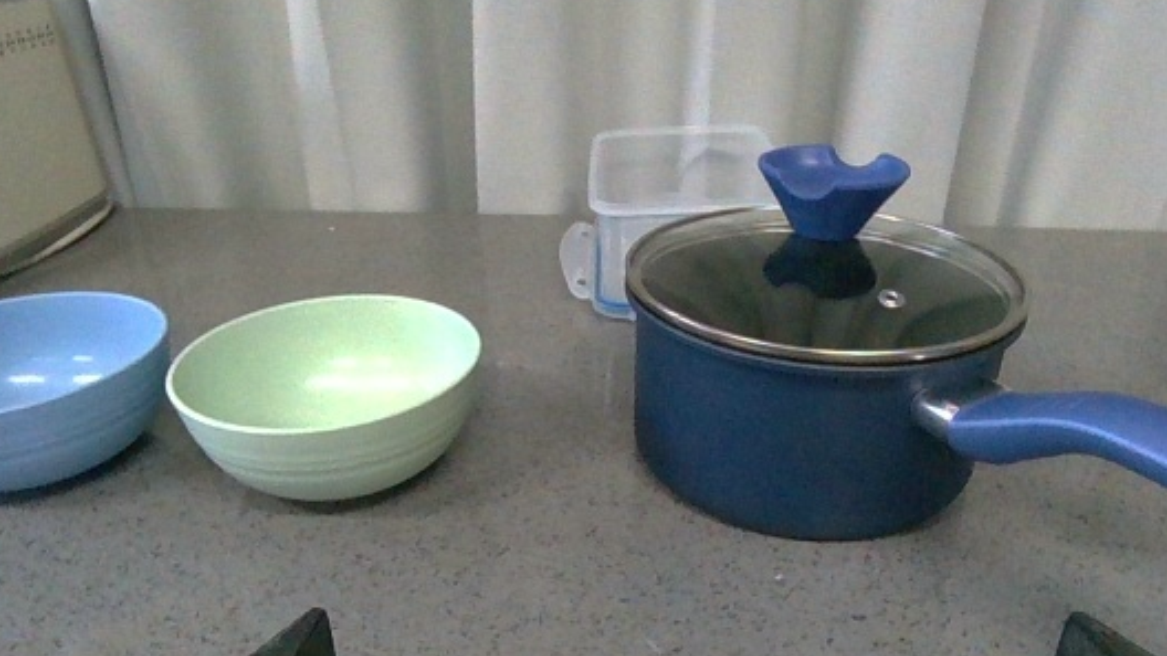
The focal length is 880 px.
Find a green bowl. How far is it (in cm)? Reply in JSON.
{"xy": [326, 394], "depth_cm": 43.6}
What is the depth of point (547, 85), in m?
0.69
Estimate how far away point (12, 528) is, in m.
0.37
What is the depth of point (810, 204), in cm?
34.3
